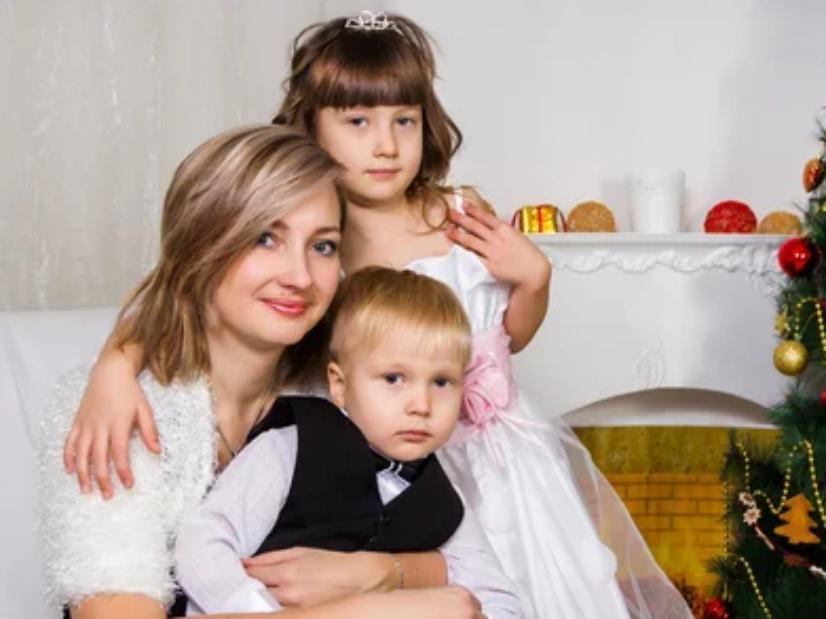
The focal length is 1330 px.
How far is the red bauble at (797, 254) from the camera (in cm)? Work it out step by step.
Edge pixels: (796, 236), (796, 277)
Real size ≈ 8.7 cm
Apparent size = 277 - 236 = 41 px
Depth = focal length · real size / apparent size = 1330 · 8.7 / 41 = 282.2 cm
